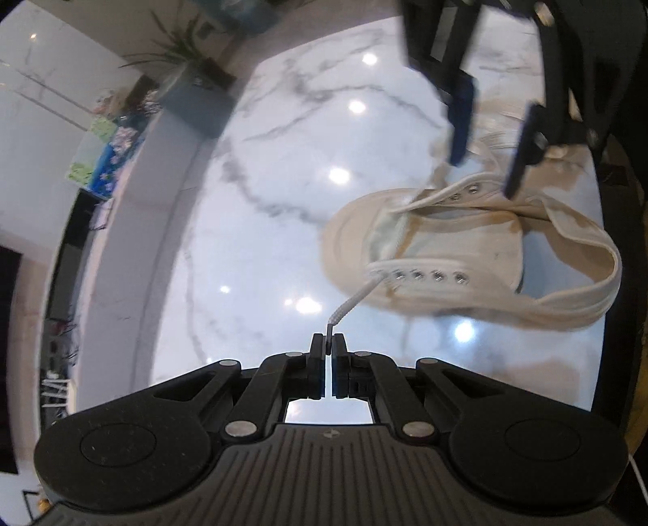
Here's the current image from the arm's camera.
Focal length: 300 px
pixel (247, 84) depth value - 54.5 cm
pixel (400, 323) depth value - 25.4 cm
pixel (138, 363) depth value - 120.8 cm
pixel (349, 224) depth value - 23.7 cm
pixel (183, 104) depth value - 114.4 cm
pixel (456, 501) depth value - 3.5 cm
